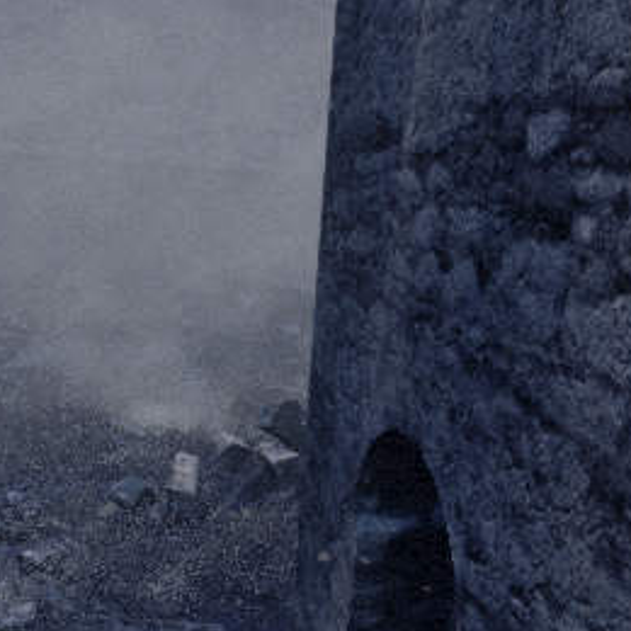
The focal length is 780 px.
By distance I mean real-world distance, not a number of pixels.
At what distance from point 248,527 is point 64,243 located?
1596cm

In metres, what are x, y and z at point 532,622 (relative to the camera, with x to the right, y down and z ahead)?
(0.60, 0.84, 2.17)

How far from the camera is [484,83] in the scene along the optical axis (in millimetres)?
2503

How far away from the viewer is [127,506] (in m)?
6.04

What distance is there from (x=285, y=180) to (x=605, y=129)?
65.3 ft

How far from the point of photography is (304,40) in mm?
24983

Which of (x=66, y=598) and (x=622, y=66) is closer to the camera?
(x=622, y=66)

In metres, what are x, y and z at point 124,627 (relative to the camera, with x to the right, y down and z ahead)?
(-1.12, 1.84, 4.79)

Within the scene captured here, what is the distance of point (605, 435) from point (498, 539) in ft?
2.17

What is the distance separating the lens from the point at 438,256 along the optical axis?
9.37 feet

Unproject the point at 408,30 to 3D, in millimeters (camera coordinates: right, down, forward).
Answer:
(399, -1213, 3199)

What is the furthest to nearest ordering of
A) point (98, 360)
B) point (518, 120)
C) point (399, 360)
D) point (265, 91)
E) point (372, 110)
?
point (265, 91)
point (98, 360)
point (372, 110)
point (399, 360)
point (518, 120)

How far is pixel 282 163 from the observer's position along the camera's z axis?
841 inches

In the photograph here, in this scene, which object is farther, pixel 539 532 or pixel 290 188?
pixel 290 188

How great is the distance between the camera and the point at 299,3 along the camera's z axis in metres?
26.3

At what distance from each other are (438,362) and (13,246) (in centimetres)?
1922

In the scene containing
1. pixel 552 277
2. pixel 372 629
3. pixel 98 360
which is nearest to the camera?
pixel 552 277

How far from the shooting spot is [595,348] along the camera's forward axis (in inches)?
74.5

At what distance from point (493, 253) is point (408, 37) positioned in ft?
4.13

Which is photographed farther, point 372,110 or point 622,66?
point 372,110

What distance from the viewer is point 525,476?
222cm

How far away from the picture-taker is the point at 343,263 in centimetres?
409

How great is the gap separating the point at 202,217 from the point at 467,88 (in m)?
18.9
